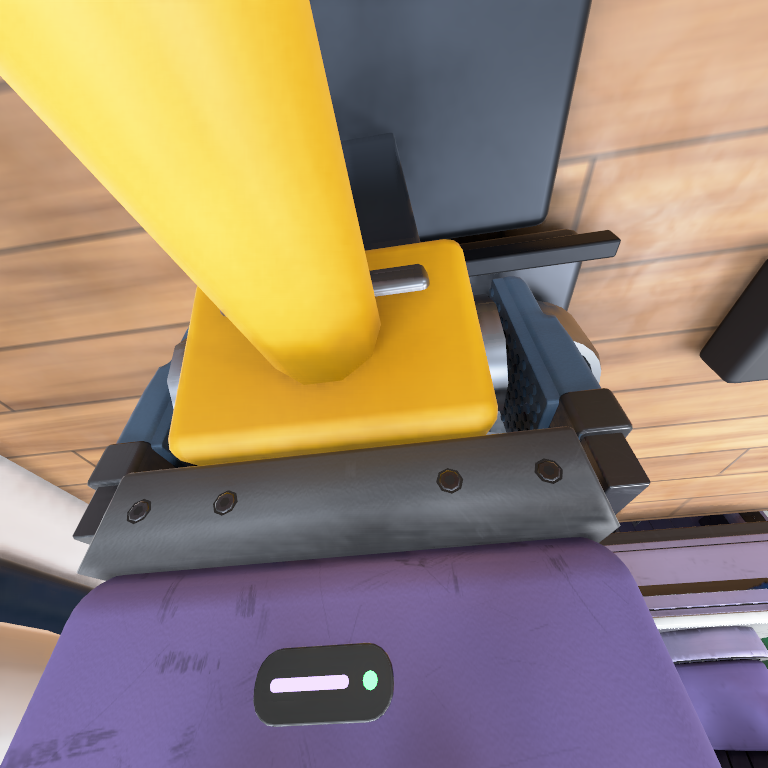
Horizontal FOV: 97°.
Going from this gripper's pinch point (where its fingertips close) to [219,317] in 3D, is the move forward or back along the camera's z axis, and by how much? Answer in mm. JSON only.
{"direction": "back", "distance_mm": 50}

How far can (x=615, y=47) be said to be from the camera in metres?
0.178

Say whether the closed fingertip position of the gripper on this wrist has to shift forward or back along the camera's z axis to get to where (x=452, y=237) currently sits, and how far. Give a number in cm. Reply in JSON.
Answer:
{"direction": "forward", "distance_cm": 9.7}

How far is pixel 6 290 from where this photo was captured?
0.268 m

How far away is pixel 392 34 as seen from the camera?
0.508ft

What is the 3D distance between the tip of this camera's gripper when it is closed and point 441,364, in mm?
66

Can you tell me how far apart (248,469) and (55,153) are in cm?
26.8

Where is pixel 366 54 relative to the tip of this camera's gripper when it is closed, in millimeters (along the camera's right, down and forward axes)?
(1, -138, 30)

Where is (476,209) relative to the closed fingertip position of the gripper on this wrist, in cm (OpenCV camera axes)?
(6.7, -9.2, 8.1)

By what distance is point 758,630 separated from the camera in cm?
60.2

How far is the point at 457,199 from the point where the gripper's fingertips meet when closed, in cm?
13.4

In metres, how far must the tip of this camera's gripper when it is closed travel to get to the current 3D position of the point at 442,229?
0.131

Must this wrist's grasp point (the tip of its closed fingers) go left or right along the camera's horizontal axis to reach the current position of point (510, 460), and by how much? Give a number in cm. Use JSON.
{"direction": "right", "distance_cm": 3.3}

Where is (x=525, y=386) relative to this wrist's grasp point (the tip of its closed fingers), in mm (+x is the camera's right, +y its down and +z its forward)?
(47, 18, -40)

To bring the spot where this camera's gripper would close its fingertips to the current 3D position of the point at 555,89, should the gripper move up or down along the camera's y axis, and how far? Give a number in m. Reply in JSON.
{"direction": "up", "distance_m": 0.131}

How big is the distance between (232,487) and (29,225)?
0.986 feet

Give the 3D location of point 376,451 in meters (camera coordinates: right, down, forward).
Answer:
(-0.002, 0.014, 0.068)

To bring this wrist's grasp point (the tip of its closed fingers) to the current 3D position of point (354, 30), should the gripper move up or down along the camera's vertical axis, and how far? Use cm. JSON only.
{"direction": "up", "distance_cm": 14.3}

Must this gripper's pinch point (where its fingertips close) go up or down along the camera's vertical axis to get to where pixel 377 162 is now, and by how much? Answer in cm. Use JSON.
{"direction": "up", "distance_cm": 7.7}

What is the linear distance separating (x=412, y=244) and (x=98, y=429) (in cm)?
47.6
